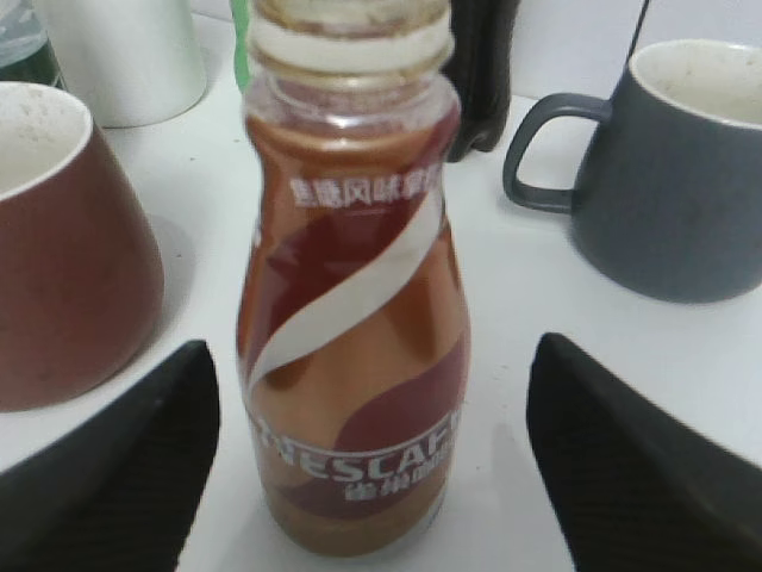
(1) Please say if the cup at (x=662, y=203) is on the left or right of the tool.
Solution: Relative to the end effector, the cup at (x=662, y=203) falls on the right.
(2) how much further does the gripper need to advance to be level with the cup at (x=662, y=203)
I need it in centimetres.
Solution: To be level with the cup at (x=662, y=203), the gripper must still advance 10.3 cm.
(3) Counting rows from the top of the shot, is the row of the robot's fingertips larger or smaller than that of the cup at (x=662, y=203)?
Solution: The row number is larger for the robot's fingertips.
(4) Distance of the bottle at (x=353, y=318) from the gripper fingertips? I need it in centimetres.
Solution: Right now, the bottle at (x=353, y=318) is 2.2 cm from the gripper tips.
